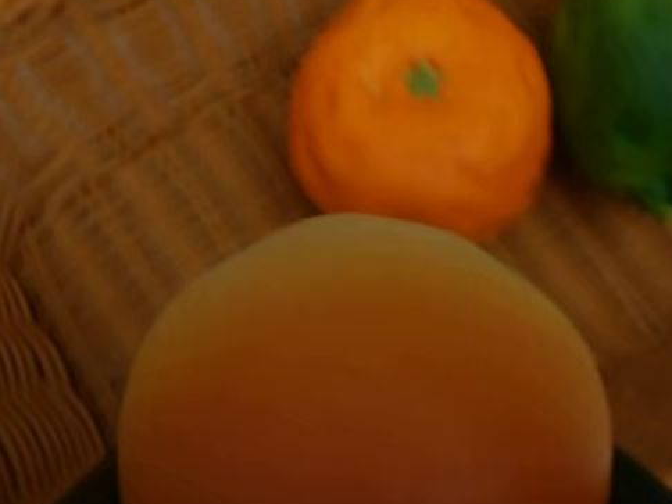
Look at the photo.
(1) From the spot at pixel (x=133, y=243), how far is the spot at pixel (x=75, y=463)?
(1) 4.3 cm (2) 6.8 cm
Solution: (2)
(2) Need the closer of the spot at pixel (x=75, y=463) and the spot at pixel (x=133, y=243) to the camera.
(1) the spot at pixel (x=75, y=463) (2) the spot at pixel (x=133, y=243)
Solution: (1)
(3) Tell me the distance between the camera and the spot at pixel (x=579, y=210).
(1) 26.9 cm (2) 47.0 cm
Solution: (1)
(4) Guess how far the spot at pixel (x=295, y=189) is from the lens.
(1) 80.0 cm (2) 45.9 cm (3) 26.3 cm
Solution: (3)
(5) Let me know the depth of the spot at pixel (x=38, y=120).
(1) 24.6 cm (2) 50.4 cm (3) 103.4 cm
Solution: (1)
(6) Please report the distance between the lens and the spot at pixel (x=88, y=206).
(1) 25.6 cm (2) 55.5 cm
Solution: (1)
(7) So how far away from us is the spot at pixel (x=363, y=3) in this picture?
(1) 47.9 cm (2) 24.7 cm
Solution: (2)
